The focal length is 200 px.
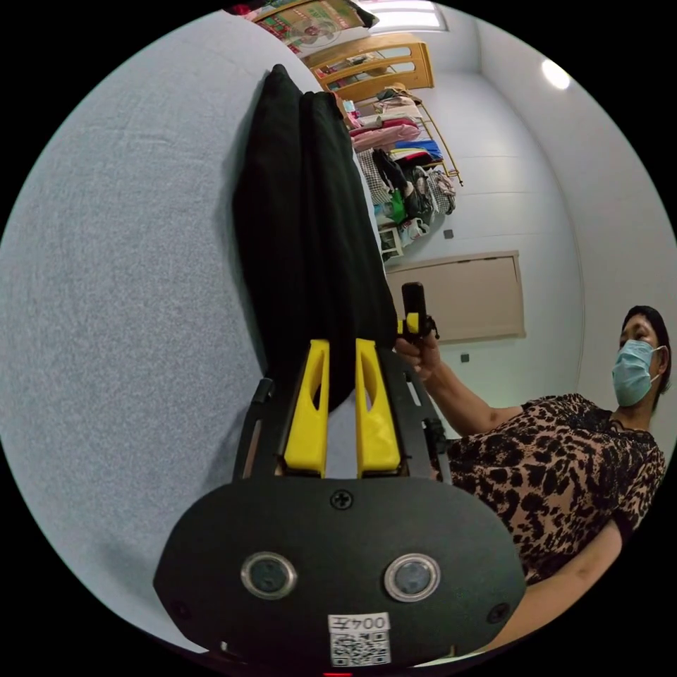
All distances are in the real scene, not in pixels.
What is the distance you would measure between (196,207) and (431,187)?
1901mm

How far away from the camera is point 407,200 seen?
4.386ft

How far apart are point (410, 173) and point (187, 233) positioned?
194.9 centimetres

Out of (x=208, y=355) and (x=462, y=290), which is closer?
(x=208, y=355)

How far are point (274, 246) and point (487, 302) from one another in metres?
2.16

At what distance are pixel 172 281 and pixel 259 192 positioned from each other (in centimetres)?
8.3

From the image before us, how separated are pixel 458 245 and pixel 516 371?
1.48 m

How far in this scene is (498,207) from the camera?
1.34 metres

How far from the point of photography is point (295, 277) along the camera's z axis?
13.2cm

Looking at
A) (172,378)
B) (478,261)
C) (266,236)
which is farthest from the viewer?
(478,261)

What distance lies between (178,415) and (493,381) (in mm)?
2492

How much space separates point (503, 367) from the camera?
5.655 ft

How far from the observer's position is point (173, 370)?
77mm

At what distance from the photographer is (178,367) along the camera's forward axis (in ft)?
0.26

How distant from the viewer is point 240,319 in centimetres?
12.0

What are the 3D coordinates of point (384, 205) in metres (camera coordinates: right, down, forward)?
(0.338, -1.114, 1.353)

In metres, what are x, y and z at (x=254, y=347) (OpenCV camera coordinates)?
(-0.061, 0.002, 0.131)

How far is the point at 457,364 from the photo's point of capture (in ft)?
6.33

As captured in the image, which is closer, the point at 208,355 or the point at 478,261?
the point at 208,355

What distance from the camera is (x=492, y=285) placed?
5.220 feet

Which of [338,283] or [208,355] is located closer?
[208,355]

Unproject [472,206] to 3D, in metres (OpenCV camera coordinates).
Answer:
(1.306, -1.381, 1.461)

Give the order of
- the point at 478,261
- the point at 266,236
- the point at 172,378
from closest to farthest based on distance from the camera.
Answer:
1. the point at 172,378
2. the point at 266,236
3. the point at 478,261
